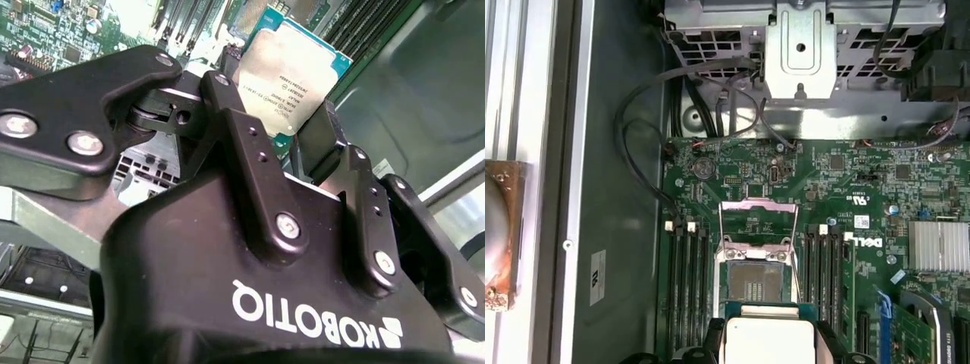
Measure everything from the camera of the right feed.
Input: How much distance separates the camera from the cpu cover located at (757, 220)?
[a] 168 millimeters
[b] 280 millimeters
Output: b
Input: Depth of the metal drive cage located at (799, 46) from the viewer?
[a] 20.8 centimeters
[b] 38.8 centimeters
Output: a
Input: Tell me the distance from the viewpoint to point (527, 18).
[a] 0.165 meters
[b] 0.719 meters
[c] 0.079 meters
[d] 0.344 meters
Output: d
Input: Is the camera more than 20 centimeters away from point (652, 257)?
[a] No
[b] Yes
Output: b
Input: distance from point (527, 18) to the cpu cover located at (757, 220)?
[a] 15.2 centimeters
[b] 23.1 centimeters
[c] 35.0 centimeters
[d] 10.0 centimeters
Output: c
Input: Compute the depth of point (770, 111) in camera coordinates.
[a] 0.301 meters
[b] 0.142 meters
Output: a
